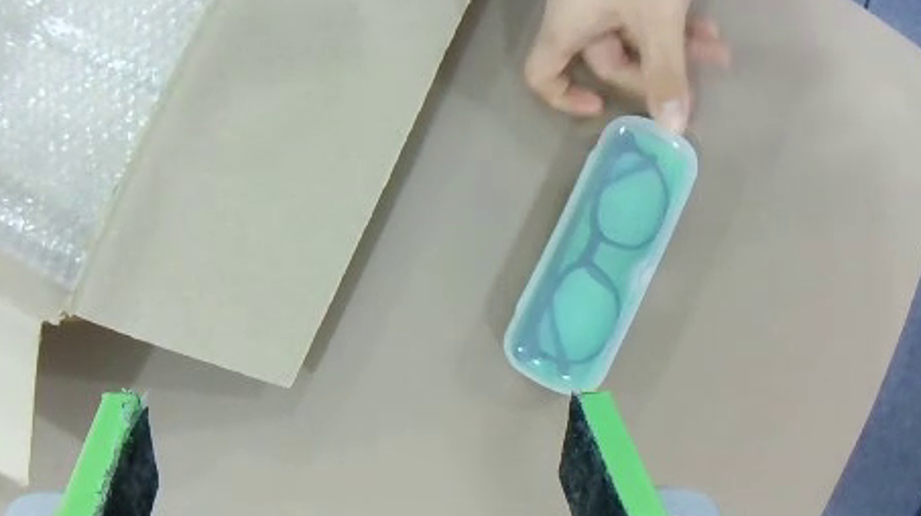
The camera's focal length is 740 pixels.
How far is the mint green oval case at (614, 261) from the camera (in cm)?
42.5
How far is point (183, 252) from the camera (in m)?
0.343
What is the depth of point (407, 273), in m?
0.416
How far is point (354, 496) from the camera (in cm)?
40.5
